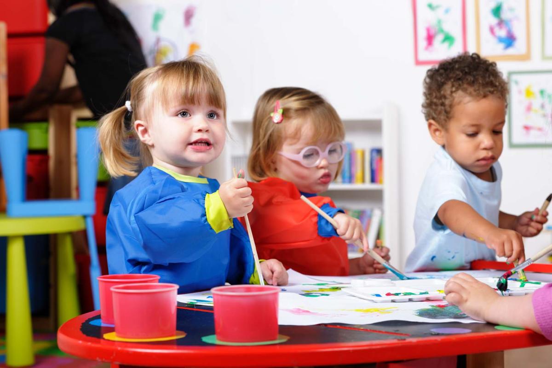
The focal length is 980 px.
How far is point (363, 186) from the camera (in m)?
3.643
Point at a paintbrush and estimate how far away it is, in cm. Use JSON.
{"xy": [251, 242], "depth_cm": 154.8}
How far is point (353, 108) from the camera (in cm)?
378.6
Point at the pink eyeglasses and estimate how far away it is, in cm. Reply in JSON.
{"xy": [318, 155], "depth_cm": 208.1}
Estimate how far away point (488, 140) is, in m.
1.957
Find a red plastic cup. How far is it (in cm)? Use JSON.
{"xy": [245, 313], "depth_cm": 127.8}
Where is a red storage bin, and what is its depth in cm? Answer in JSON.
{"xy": [23, 64], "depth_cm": 366.3}
